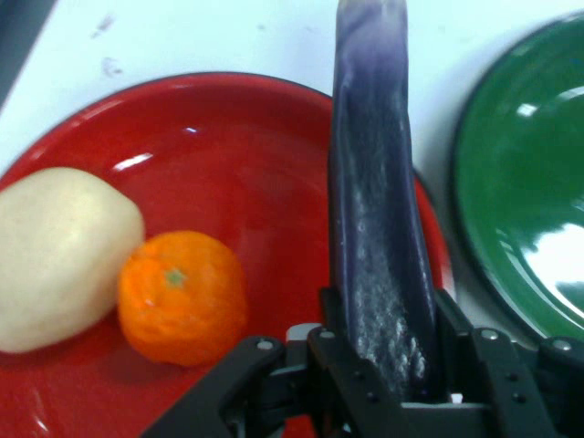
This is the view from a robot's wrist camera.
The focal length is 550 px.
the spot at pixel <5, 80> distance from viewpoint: 35.1 centimeters
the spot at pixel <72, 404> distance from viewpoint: 27.4 centimeters
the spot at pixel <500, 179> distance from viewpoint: 29.8 centimeters
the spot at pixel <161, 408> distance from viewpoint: 27.1 centimeters
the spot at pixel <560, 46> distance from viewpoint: 31.1 centimeters
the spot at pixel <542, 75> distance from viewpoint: 31.2 centimeters
